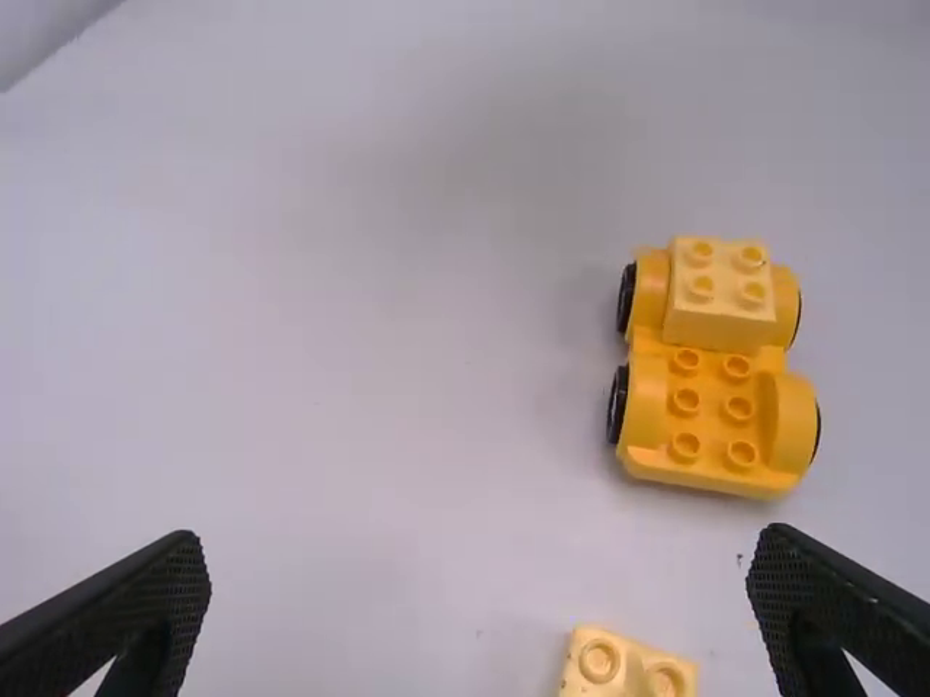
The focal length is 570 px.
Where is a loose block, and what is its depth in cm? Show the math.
Position in the image: (625, 670)
Edges: (564, 661), (690, 661)
Size in the image = 690 - 564 = 126 px
True size ≈ 3.1 cm
Depth = focal length × true size / size in the image = 570 × 3.1 / 126 = 14.0 cm
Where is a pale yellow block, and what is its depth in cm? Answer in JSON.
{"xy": [720, 298], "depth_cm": 18.3}
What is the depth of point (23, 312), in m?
0.248
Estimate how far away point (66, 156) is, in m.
0.317
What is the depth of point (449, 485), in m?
0.192
